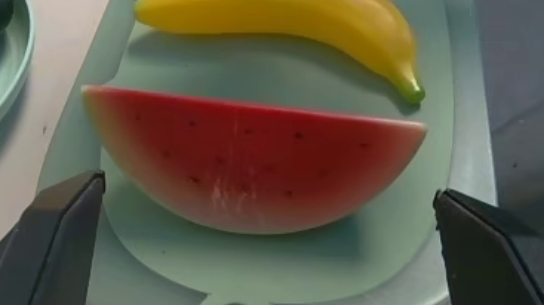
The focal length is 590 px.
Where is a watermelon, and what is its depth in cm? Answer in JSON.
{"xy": [245, 168], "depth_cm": 23.1}
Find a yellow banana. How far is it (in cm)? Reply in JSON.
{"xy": [328, 8], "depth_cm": 31.7}
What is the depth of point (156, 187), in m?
0.24
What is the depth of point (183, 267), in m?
0.25
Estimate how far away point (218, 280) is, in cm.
24.6
